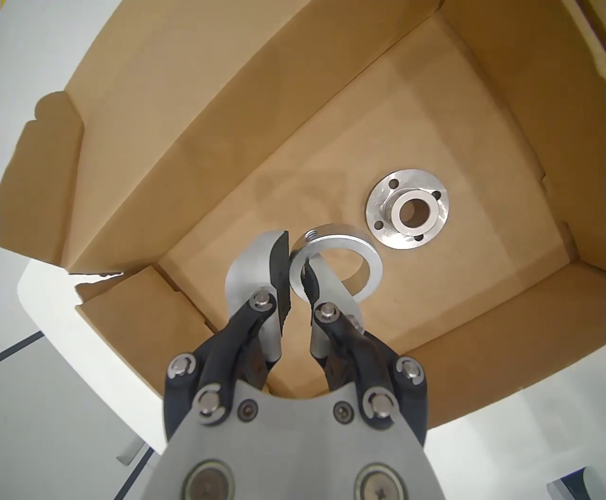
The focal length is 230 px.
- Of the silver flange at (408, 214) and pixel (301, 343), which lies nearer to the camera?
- The silver flange at (408, 214).
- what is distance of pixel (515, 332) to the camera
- Roughly 14.8 centimeters.
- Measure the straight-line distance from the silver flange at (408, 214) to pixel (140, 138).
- Roughly 18.7 centimeters.
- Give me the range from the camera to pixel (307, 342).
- Roughly 20.8 centimeters.
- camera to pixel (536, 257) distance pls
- Roughly 15.6 centimeters.
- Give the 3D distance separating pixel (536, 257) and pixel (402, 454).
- Roughly 19.2 centimeters.
